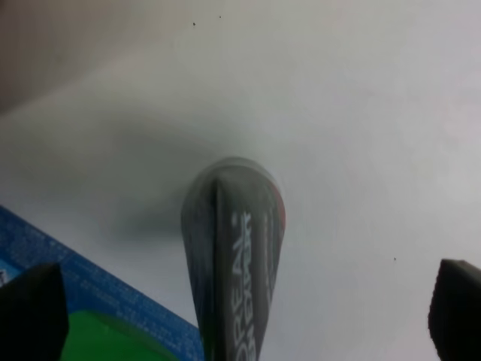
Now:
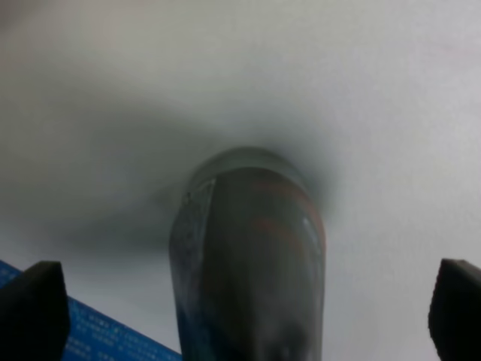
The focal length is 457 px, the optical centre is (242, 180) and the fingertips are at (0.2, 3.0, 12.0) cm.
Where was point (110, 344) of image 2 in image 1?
[133, 302]
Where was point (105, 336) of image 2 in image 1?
[129, 298]
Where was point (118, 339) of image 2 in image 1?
[138, 301]
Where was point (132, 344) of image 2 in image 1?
[149, 306]
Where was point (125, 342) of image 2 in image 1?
[143, 304]
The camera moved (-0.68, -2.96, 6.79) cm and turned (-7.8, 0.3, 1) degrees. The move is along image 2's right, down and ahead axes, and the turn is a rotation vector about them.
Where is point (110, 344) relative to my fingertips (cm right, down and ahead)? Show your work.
In image 1: (133, 302)
Lens distortion: small
With the camera's turn undone = (133, 302) rotated by (7.8, -0.3, -1) degrees = (135, 239)
Shift in y = 239 - 344 = -105 px
Pixels from centre = 239 - 180 = 59 px
Depth = (focal length × move down - pixels from centre × move ahead) / shift = (457 × (-2.96) - 59 × 6.79) / (-105) = (-1352.72 - 400.61) / (-105) = -1753.33 / (-105) = 16.7 cm
Right of the camera = (x - centre x) × depth / focal length = (110 - 242) × 16.7 / 457 = -4.8 cm
Down from the camera = (y - centre y) × depth / focal length = (344 - 180) × 16.7 / 457 = 6.0 cm
From the fingertips = (right, down, depth) - fingertips = (-4.8, 6.0, 16.7) - (0.2, 3.0, 12.0) = (-5.0, 3.0, 4.7) cm
Between the fingers? no
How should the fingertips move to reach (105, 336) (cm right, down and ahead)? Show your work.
In image 1: (129, 298)
Lens distortion: small
With the camera's turn undone = (129, 298) rotated by (7.8, -0.3, -1) degrees = (131, 236)
Shift in y = 236 - 336 = -100 px
Pixels from centre = 236 - 180 = 56 px
Depth = (focal length × move down - pixels from centre × move ahead) / shift = (457 × (-2.96) - 56 × 6.79) / (-100) = (-1352.72 - 380.24) / (-100) = -1732.96 / (-100) = 17.3 cm
Right of the camera = (x - centre x) × depth / focal length = (105 - 242) × 17.3 / 457 = -5.2 cm
Down from the camera = (y - centre y) × depth / focal length = (336 - 180) × 17.3 / 457 = 5.9 cm
From the fingertips = (right, down, depth) - fingertips = (-5.2, 5.9, 17.3) - (0.2, 3.0, 12.0) = (-5.4, 2.9, 5.3) cm
Between the fingers? no
